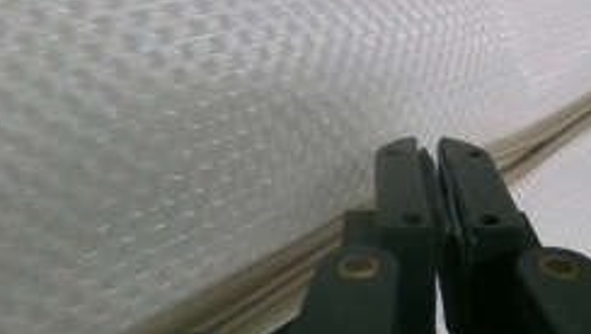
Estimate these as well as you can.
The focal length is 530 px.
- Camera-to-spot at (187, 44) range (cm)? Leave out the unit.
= 10.8
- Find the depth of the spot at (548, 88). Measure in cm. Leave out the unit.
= 20.0
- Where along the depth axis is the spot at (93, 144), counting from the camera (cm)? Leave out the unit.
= 9.9
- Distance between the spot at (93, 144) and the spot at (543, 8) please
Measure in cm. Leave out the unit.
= 17.9
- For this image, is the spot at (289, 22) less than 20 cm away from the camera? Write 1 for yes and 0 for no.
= 1
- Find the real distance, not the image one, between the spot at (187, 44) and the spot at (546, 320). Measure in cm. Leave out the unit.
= 8.3
